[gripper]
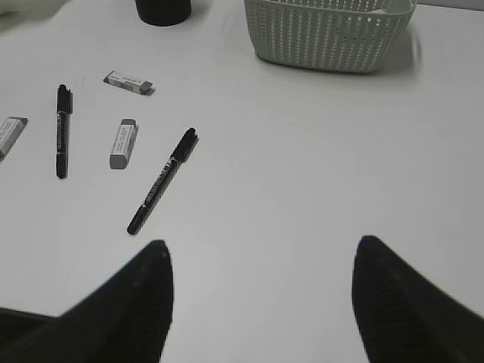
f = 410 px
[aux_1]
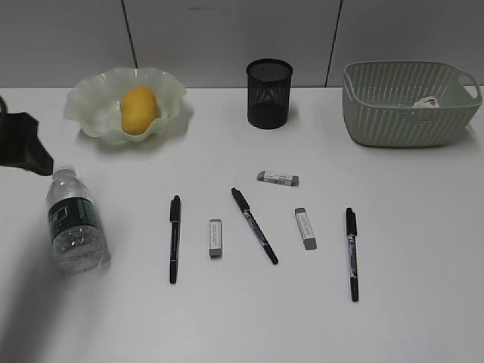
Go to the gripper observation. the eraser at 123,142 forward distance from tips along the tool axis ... 310 millimeters
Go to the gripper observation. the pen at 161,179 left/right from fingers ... 97 millimeters to the left
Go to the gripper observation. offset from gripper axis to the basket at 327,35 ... 79 millimeters to the right, then 34 millimeters up
